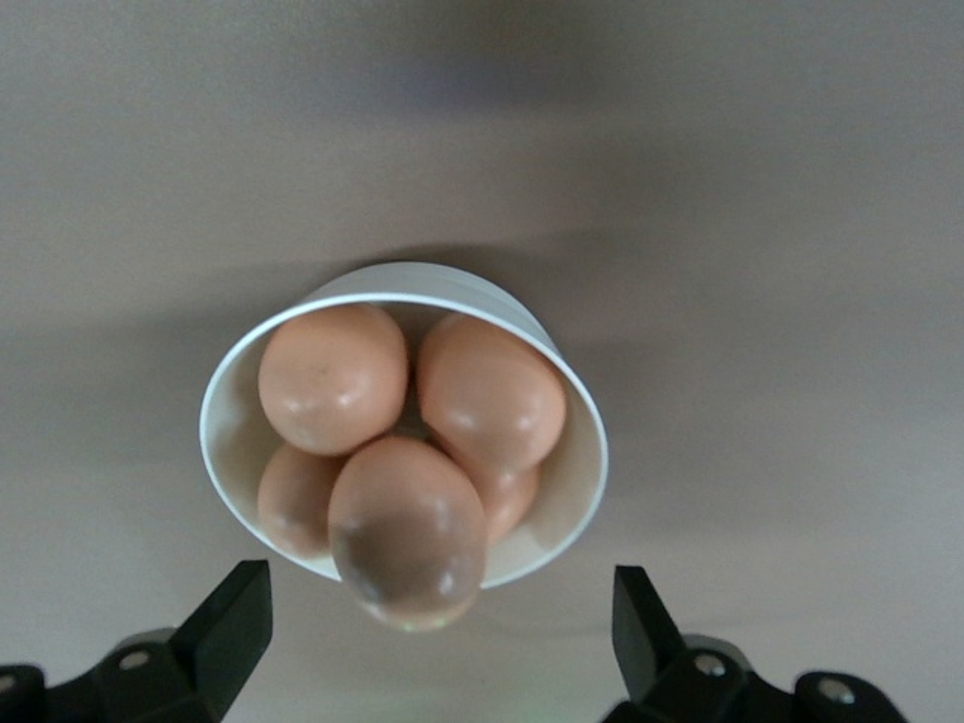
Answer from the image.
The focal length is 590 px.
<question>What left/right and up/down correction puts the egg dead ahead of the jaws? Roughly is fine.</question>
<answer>left: 1 centimeter, up: 2 centimeters</answer>
